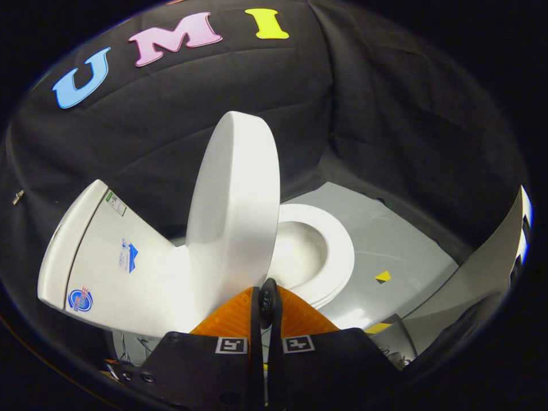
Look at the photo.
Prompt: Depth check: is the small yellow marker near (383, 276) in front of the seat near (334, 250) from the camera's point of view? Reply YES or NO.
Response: NO

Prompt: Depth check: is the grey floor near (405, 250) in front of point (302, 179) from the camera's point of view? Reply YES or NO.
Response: YES

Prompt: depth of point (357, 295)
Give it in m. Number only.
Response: 0.597

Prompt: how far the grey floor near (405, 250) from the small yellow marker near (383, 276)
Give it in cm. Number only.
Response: 18.6

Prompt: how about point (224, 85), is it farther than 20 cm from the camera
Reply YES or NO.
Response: YES

